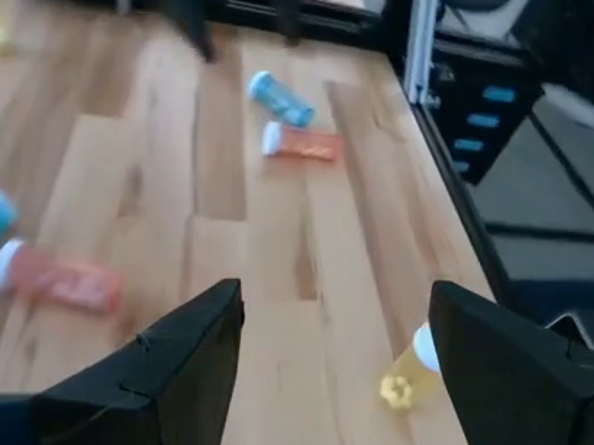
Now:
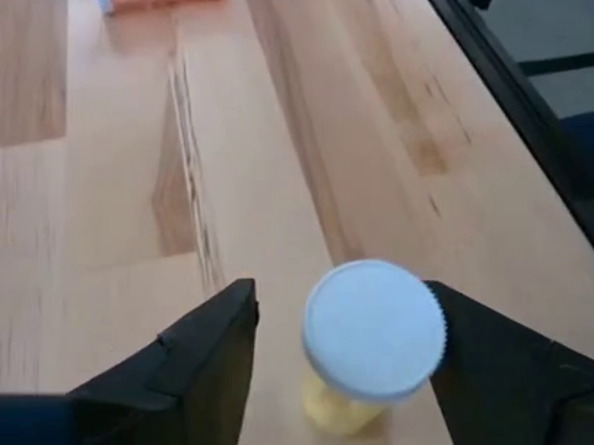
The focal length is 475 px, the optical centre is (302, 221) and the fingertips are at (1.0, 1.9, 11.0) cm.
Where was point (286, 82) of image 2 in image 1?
[365, 219]
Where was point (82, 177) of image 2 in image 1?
[257, 247]
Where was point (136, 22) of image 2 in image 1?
[283, 163]
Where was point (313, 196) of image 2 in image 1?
[378, 290]
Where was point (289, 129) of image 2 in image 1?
[366, 248]
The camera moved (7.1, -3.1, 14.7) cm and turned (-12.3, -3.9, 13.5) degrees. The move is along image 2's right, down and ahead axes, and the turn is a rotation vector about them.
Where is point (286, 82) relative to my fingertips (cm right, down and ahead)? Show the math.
In image 1: (365, 219)
Lens distortion: small
Without the rotation = (365, 219) rotated by (12.3, 3.9, -13.5) degrees = (386, 96)
Shift in x = 386 − 286 = 100 px
Pixels from centre = 386 − 302 = 84 px
Depth = (focal length × move right − pixels from centre × move ahead) / shift = (475 × 7.1 − 84 × 14.7) / 100 = (3372.5 − 1234.8) / 100 = 2137.7 / 100 = 21.4 cm
Right of the camera = (x − centre x) × depth / focal length = (286 − 302) × 21.4 / 475 = -0.7 cm
Down from the camera = (y − centre y) × depth / focal length = (82 − 221) × 21.4 / 475 = -6.3 cm
Offset = (right, down, depth) − fingertips = (-0.7, -6.3, 21.4) − (1.0, 1.9, 11.0) = (-1.7, -8.2, 10.4) cm
Between the fingers? no
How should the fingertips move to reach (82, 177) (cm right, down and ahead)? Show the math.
In image 1: (257, 247)
Lens distortion: small
Without the rotation = (257, 247) rotated by (12.3, 3.9, -13.5) degrees = (284, 151)
Shift in x = 284 − 82 = 202 px
Pixels from centre = 284 − 302 = -18 px
Depth = (focal length × move right − pixels from centre × move ahead) / shift = (475 × 7.1 − (-18) × 14.7) / 202 = (3372.5 − (-264.6)) / 202 = 3637.1 / 202 = 18.0 cm
Right of the camera = (x − centre x) × depth / focal length = (82 − 302) × 18.0 / 475 = -8.3 cm
Down from the camera = (y − centre y) × depth / focal length = (177 − 221) × 18.0 / 475 = -1.7 cm
Offset = (right, down, depth) − fingertips = (-8.3, -1.7, 18.0) − (1.0, 1.9, 11.0) = (-9.3, -3.6, 7.0) cm
Between the fingers? no
